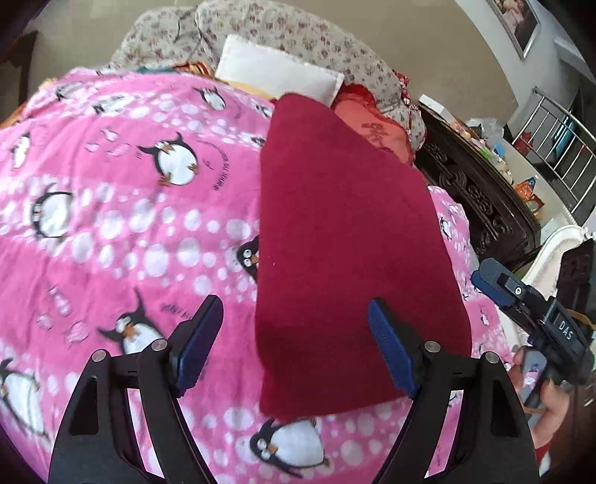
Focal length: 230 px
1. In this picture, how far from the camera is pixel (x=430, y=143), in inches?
around 40.3 inches
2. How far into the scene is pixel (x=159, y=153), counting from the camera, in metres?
around 0.152 metres
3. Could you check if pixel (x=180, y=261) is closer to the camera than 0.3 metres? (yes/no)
yes
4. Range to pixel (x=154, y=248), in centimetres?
around 13.5 centimetres
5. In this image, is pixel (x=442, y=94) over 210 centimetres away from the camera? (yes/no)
no
